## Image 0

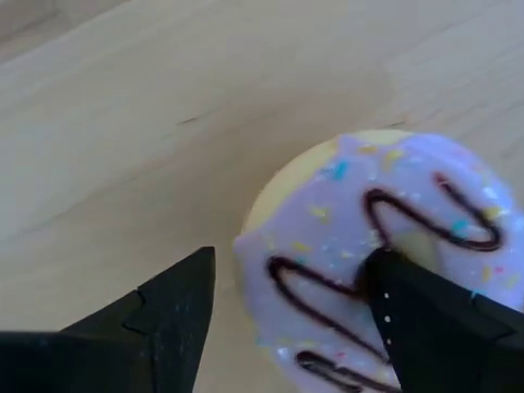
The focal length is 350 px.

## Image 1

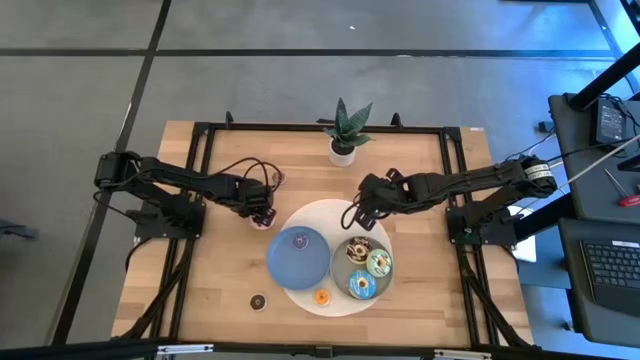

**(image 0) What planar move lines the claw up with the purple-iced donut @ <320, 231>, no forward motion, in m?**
right: 0.009 and up: 0.017

